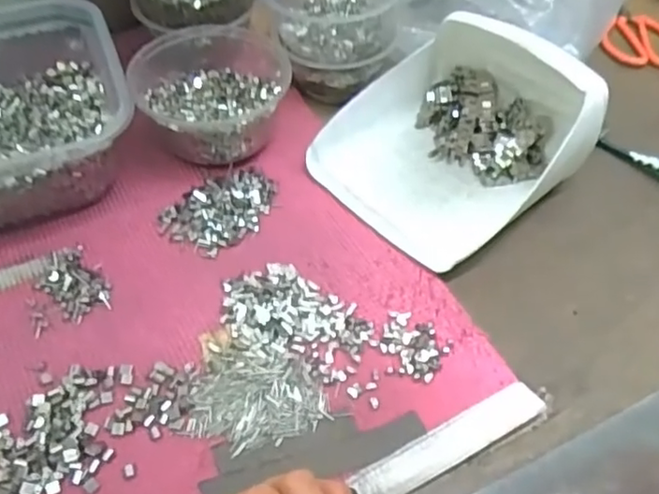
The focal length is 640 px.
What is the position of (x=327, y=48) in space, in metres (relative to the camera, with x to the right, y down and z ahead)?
(-0.002, -0.160, 0.517)

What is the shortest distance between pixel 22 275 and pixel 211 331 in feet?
0.43

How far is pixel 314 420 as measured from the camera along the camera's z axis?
362 millimetres

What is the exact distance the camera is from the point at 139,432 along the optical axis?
1.166 ft

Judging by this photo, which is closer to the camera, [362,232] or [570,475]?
[570,475]

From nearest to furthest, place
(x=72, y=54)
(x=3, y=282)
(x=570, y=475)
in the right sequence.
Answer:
(x=570, y=475) < (x=3, y=282) < (x=72, y=54)

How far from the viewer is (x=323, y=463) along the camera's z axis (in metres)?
0.35

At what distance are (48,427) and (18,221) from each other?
6.27 inches

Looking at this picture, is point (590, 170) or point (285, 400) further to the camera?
point (590, 170)

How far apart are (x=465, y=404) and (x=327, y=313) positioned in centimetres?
9.9

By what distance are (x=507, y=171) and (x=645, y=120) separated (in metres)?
0.15

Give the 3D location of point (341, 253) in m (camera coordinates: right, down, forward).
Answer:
(0.008, 0.004, 0.436)

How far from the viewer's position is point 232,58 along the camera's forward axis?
1.688 feet

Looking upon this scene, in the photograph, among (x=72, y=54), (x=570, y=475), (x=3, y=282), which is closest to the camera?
(x=570, y=475)

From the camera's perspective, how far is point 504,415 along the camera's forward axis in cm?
36.5

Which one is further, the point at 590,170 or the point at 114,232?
the point at 590,170

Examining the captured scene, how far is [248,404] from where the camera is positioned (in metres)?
0.36

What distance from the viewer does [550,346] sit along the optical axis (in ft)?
1.33

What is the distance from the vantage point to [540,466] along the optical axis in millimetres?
353

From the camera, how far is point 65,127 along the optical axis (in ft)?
1.49

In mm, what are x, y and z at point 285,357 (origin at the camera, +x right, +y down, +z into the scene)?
(-26, 66, 383)

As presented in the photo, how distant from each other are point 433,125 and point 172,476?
32.7 cm

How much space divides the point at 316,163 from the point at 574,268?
7.75 inches
